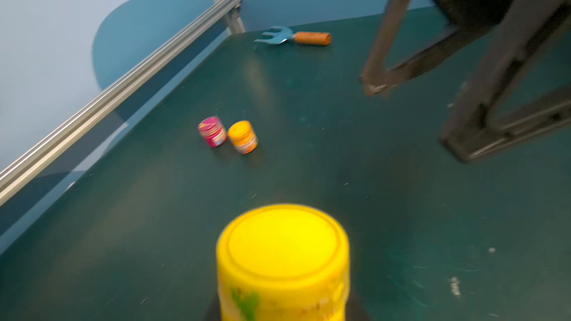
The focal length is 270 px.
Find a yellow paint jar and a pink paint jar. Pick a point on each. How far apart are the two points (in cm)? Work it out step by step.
Yellow paint jar: pixel (242, 136), depth ~ 36.9 cm
Pink paint jar: pixel (212, 131), depth ~ 40.3 cm
Offset across the image ~ 4.9 cm
Depth offset = 40.3 - 36.9 = 3.4 cm
Straight-line distance = sqrt(offset across the image**2 + depth offset**2) = sqrt(4.9**2 + 3.4**2) = 6.0 cm
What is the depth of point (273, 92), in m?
0.473
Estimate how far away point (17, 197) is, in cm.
41.2
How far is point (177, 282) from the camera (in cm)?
27.4
